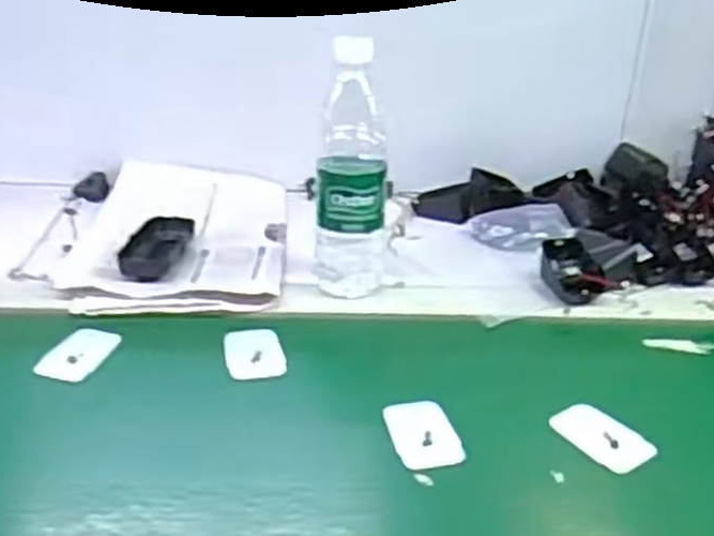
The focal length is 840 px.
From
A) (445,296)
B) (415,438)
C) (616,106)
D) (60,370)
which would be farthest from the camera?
(616,106)

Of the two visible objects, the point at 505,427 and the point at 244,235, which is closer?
the point at 505,427

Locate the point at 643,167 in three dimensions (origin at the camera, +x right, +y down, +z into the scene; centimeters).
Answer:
(33.1, -11.5, 97.2)

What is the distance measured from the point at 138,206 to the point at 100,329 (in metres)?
0.24

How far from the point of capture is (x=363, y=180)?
740 mm

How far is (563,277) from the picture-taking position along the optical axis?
0.78m

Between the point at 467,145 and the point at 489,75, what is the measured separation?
0.299ft

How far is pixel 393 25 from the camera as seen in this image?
1.10 meters

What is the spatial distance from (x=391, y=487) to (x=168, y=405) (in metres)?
0.19

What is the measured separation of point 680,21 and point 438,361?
70.7cm

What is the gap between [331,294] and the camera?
772 mm

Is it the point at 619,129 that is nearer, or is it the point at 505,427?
the point at 505,427

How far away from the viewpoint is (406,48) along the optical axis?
103.9 cm

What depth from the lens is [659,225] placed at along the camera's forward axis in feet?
2.75

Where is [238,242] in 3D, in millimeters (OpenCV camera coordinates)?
(-120, -25, 851)

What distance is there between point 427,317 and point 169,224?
0.29m

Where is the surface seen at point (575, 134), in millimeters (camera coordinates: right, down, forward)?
(261, -159, 1007)

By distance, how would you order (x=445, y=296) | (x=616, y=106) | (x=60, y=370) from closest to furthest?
(x=60, y=370), (x=445, y=296), (x=616, y=106)

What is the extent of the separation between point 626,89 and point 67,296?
643mm

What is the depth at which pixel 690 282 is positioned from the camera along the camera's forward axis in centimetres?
81.1

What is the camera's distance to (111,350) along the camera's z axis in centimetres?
69.3

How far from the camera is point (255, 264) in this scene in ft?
2.66

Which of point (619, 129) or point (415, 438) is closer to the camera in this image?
point (415, 438)
